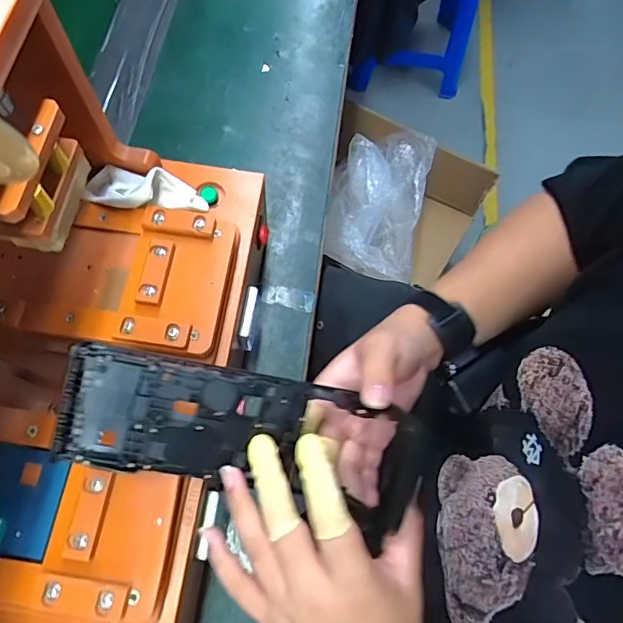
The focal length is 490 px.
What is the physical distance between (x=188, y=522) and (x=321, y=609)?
5.84 inches

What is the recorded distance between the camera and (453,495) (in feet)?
1.445

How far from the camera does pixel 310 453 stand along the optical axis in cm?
29.8

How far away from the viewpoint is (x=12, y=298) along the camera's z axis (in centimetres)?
38.5

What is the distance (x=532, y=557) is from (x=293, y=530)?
0.167m

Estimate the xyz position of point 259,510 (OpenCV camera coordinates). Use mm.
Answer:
(-32, 118, 301)

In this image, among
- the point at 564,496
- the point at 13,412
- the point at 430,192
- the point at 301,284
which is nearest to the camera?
the point at 564,496

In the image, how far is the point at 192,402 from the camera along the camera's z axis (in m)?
0.313

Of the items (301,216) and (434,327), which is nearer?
(434,327)

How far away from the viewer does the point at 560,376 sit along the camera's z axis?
1.075 feet

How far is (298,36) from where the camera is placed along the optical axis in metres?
0.709

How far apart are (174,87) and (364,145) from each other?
1.589ft

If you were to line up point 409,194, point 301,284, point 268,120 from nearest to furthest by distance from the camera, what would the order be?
point 301,284
point 268,120
point 409,194

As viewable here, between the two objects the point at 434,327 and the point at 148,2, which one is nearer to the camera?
the point at 434,327

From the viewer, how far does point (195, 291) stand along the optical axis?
0.399 meters

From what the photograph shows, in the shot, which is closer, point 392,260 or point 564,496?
point 564,496

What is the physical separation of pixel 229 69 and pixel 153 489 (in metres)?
0.578

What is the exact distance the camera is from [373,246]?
108.6 centimetres

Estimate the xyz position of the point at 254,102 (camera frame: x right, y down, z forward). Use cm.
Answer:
(-8.0, -28.9, 66.9)

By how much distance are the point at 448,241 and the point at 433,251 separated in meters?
0.045

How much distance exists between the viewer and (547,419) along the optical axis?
34.7 centimetres

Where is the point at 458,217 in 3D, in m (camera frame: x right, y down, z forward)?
(0.363, -0.233, 1.219)

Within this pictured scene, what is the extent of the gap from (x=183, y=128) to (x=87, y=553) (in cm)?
50.4
